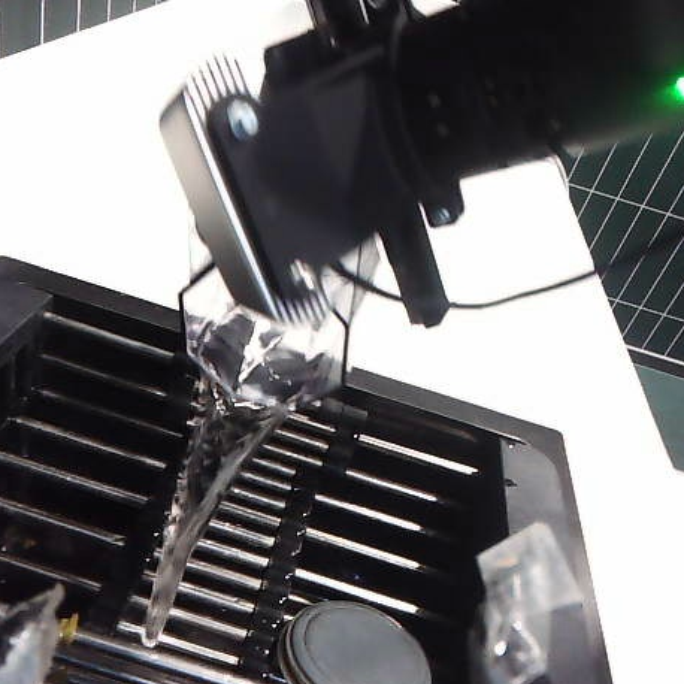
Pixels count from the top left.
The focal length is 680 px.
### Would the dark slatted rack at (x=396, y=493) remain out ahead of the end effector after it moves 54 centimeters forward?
No.

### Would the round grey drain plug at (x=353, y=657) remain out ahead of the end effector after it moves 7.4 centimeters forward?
Yes.

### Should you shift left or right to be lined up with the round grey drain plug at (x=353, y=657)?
Right.

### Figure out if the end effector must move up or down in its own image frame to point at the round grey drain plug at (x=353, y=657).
Down.

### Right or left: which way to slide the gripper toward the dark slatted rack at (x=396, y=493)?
Right.

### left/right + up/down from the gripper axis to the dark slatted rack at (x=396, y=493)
5.8 centimeters to the right, 21.4 centimeters down.

